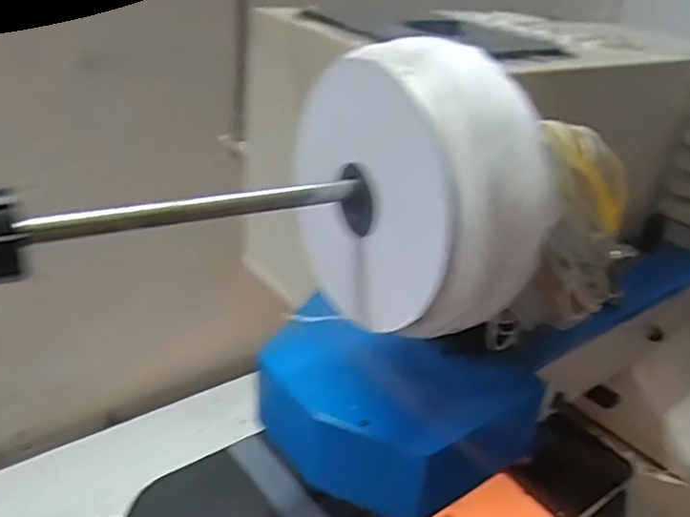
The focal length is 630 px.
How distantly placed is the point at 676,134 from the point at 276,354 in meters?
0.323

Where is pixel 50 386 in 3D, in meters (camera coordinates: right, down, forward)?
(-0.280, 0.122, 0.613)

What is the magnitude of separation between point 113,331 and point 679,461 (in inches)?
19.65

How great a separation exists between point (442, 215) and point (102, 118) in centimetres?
38.9

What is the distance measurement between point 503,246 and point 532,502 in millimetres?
240

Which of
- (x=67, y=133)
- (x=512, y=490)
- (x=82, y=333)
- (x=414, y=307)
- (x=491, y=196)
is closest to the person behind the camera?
(x=491, y=196)

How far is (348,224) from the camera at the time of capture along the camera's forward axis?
25.5 centimetres

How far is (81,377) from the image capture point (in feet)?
2.046

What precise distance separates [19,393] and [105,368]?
76 mm

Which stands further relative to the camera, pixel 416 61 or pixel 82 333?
pixel 82 333

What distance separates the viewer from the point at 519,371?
31.6 cm

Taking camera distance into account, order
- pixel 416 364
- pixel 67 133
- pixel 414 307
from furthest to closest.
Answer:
pixel 67 133, pixel 416 364, pixel 414 307

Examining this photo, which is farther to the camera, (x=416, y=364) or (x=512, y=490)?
(x=512, y=490)

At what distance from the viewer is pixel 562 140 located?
0.269 m

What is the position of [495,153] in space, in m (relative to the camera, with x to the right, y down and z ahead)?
(0.049, -0.035, 0.205)

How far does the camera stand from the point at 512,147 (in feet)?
0.678

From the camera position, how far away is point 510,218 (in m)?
0.209

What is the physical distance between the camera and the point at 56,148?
20.05 inches

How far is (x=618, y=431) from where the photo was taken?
44.0 centimetres

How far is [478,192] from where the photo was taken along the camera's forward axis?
0.204m

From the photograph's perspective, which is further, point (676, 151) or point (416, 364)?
point (676, 151)

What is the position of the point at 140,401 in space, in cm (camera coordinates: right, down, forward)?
(-21.1, 14.8, 66.3)

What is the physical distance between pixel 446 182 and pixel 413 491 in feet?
0.474
